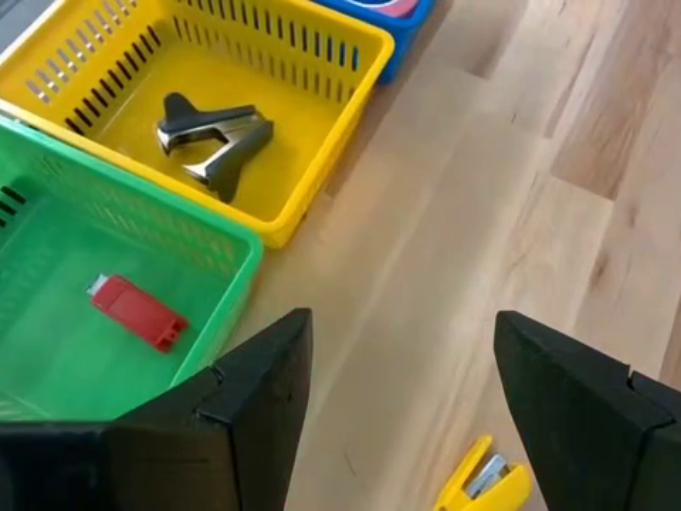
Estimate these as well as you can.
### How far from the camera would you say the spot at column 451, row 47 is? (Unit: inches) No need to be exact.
Around 11 inches.

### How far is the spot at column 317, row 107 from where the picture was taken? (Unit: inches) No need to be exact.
About 10 inches from the camera.

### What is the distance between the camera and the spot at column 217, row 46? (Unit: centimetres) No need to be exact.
Looks like 27 centimetres.

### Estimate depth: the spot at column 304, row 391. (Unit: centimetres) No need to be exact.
10 centimetres, roughly.

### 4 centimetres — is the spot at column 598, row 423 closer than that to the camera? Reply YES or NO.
NO

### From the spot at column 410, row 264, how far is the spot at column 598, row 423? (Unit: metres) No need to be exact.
Around 0.17 metres, point to point.

